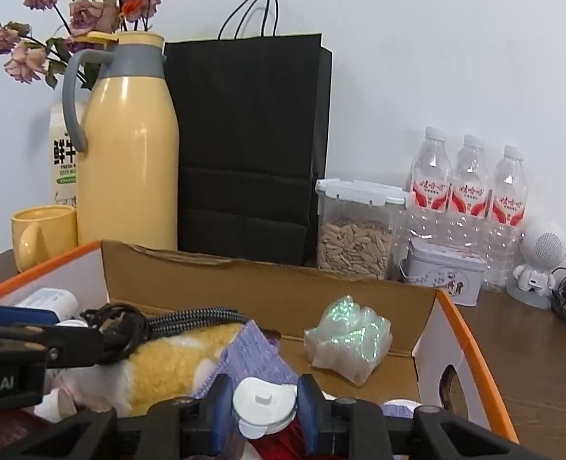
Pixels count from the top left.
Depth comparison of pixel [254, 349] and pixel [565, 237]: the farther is pixel [565, 237].
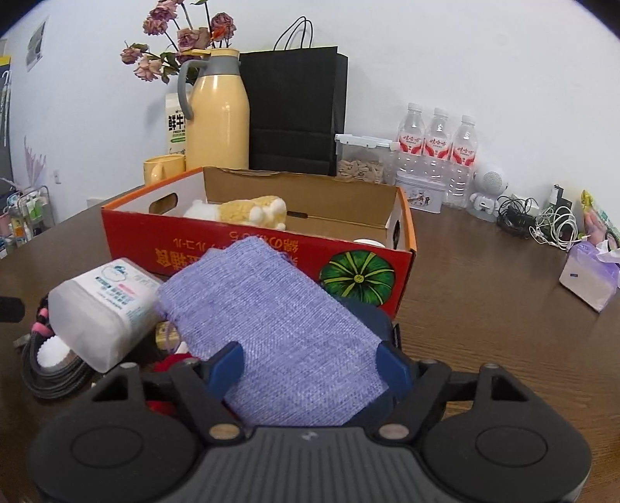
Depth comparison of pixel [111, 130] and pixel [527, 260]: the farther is pixel [111, 130].
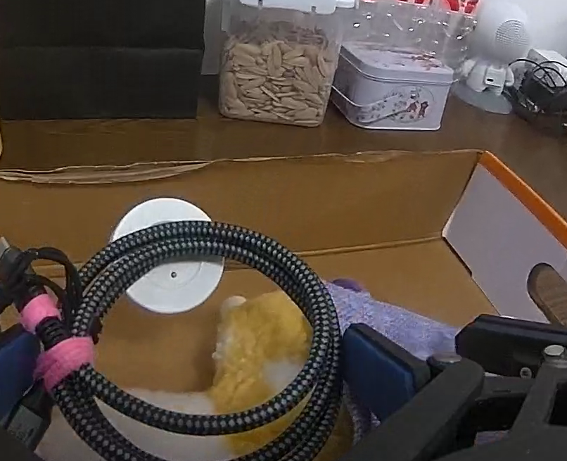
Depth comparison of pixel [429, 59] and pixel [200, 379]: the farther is pixel [429, 59].
